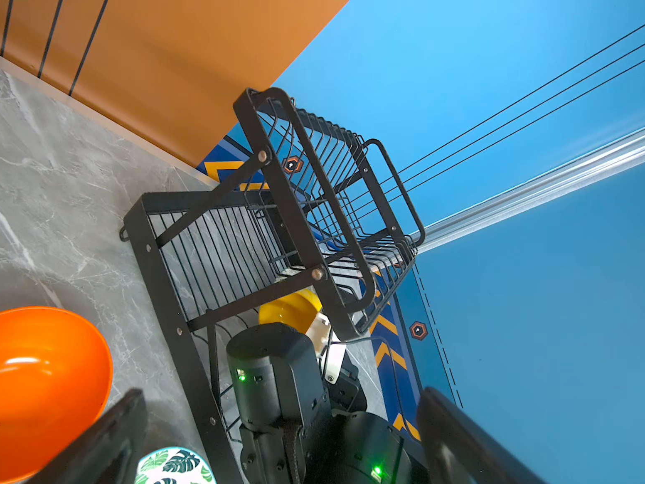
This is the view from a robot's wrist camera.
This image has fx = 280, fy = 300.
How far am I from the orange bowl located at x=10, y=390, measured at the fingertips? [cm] 27
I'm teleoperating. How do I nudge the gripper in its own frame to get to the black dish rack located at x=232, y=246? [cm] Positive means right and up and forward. [-9, -13, 37]
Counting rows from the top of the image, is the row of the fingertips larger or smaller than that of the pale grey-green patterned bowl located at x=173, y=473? Smaller
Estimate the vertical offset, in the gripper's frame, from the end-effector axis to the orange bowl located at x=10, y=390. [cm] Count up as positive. -12
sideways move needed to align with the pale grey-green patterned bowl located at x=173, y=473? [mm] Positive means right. -112
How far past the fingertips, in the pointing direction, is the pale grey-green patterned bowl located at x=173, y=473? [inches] 4
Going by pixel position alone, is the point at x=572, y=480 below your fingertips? Yep
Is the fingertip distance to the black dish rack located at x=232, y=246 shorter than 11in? Nope
